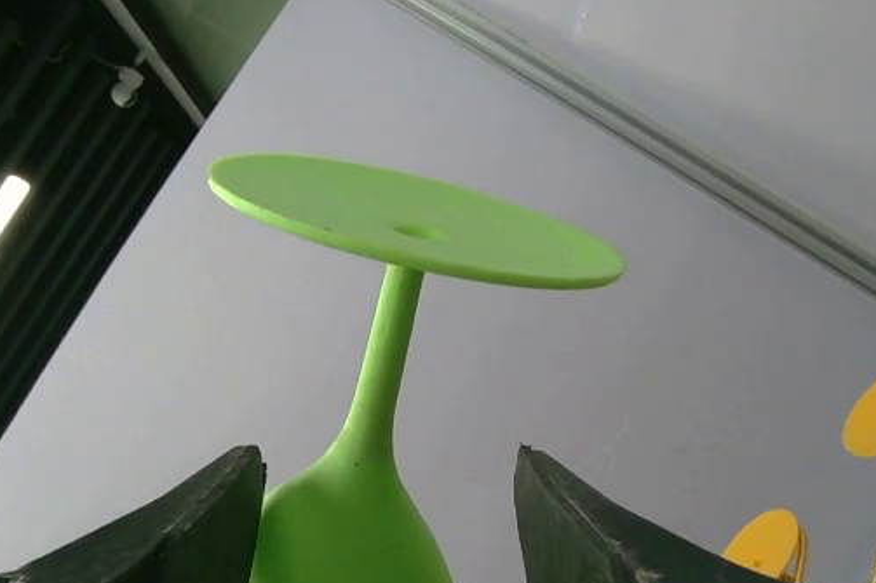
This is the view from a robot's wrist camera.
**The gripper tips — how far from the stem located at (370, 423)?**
approx. 12 mm

